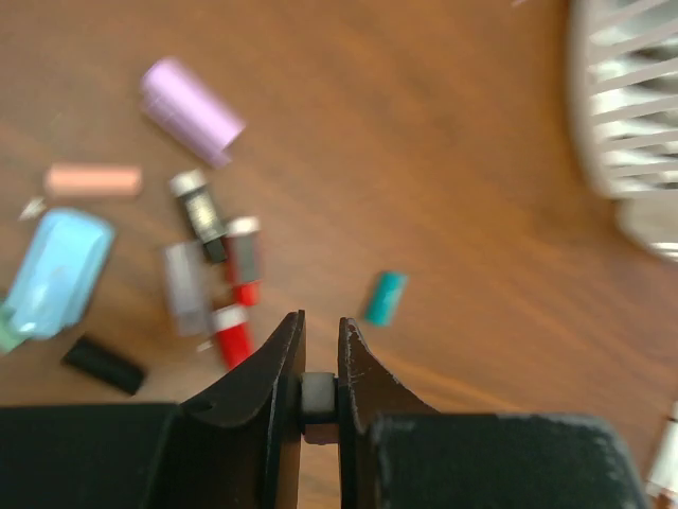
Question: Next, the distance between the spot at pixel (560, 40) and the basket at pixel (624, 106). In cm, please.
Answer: 7.2

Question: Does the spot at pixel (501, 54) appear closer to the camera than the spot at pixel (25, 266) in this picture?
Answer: no

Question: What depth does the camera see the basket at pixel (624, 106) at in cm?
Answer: 27.8

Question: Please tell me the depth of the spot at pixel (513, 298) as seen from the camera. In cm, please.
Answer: 29.2

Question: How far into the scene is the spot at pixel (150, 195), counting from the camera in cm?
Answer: 17.5

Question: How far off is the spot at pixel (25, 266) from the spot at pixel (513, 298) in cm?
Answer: 27.6

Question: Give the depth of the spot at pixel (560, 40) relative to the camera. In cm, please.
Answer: 30.6

